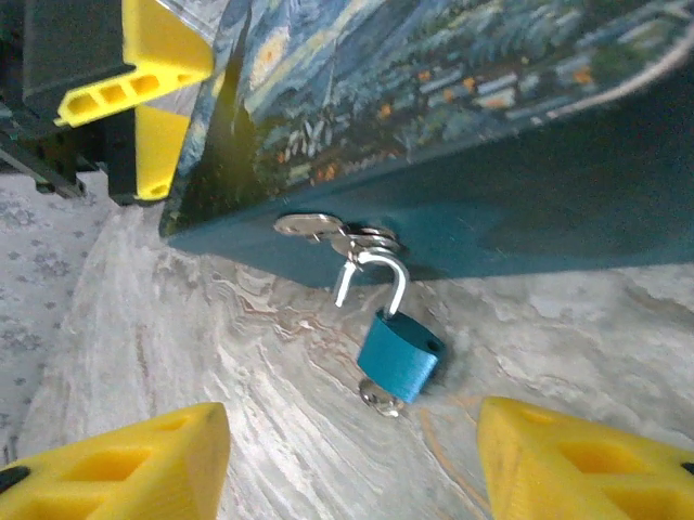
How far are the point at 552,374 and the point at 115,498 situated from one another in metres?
0.108

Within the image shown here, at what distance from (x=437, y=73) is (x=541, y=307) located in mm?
80

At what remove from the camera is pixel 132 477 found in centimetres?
6.2

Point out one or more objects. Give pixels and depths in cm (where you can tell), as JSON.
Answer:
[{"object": "box", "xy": [521, 217], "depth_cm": 9.3}, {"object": "padlock", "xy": [399, 355], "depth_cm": 13.1}, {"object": "key", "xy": [380, 399]}]

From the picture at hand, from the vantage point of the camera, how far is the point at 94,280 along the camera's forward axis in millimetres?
535

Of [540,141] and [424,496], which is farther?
[424,496]

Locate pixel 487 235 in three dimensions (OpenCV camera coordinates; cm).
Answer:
(3.5, -0.6, 10.6)

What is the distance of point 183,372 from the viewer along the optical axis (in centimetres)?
27.9

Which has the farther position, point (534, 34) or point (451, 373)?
point (451, 373)

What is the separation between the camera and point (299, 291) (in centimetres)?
21.5

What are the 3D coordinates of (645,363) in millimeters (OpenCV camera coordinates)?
(74, 26, 104)

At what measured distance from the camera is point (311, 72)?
0.114m

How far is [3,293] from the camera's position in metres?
0.601

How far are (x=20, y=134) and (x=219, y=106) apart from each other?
77mm

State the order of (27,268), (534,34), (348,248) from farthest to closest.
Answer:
(27,268) → (348,248) → (534,34)

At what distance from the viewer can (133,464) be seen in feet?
0.239

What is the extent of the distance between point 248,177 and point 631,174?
0.305 feet

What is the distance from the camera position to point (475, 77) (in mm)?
72
